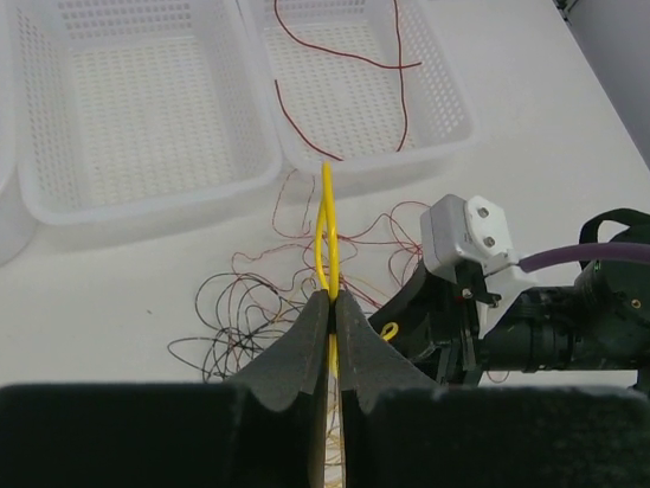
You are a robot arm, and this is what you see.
the surface at 205,374 to the surface at 410,186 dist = 376 millimetres.
depth order the surface at 578,264 vs the surface at 496,437 - farther = The surface at 578,264.
viewer distance to the surface at 276,38 = 714 millimetres.
